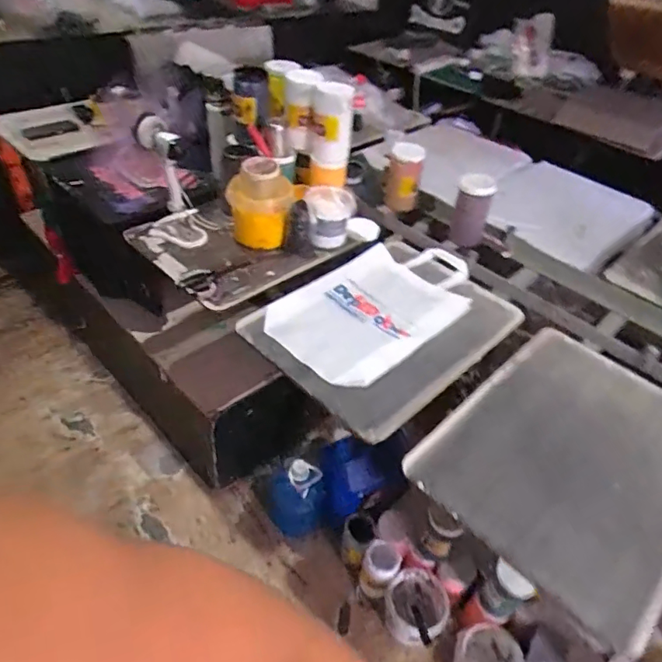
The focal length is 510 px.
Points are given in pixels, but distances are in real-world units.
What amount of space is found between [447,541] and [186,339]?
3.115 feet

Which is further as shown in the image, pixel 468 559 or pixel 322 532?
pixel 322 532

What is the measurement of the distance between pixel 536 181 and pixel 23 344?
2093 millimetres

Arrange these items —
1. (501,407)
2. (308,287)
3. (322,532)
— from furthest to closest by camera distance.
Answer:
(322,532) > (308,287) > (501,407)

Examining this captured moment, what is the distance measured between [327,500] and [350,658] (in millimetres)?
1267

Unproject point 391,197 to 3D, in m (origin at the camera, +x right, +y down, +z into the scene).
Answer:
(0.193, -0.427, 1.639)

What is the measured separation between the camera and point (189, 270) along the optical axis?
47.27 inches

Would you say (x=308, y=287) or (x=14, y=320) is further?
(x=14, y=320)

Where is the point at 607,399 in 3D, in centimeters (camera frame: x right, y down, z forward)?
(56.1, 13.9, 103.5)

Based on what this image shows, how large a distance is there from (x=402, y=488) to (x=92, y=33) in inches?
74.63

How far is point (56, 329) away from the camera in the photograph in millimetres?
2104

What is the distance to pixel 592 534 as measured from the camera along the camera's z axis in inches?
31.32

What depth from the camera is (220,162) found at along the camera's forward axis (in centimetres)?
133.3

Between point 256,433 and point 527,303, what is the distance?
38.95 inches

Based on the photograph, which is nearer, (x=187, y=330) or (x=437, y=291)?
(x=437, y=291)

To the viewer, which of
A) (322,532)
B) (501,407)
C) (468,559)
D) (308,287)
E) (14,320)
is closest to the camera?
(501,407)

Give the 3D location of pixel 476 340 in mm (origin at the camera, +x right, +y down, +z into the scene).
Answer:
(325, 22, 1142)

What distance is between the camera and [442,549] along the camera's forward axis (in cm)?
133.4

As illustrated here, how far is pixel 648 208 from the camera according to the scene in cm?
174.3

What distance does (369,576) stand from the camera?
146.1 cm

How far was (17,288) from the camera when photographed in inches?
84.22

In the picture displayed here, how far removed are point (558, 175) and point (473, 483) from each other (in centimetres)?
147.5

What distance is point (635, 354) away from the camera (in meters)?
1.147
